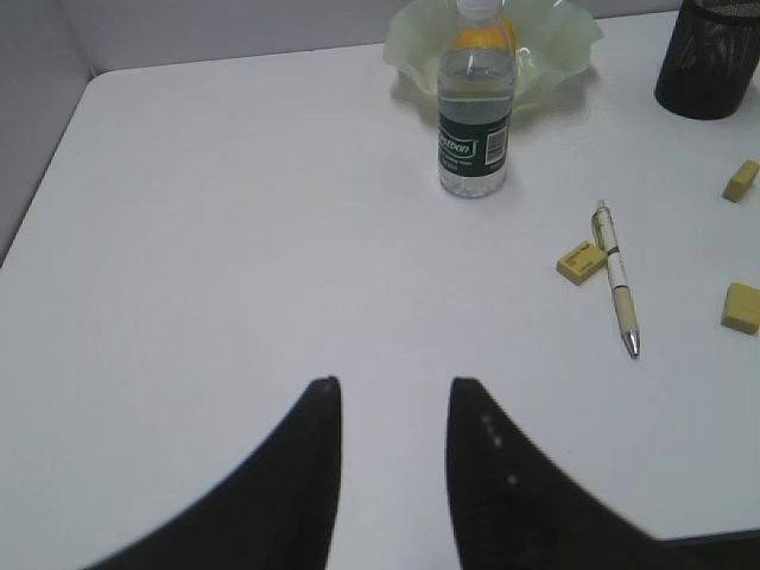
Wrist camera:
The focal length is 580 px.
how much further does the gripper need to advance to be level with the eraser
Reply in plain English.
Only counting the approach direction, the eraser is forward of the fingertip plane by 30.7 cm.
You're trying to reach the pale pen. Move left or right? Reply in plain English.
Relative to my fingers, the pale pen is on my right.
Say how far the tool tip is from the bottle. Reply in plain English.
Measured from the fingertips, the bottle is 36.1 cm away.
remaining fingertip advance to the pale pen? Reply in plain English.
Ignoring sideways offset, the pale pen is ahead of the fingertips along the approach axis by 30.0 cm.
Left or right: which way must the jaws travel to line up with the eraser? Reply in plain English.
The side of the gripper that the eraser is on is the right.
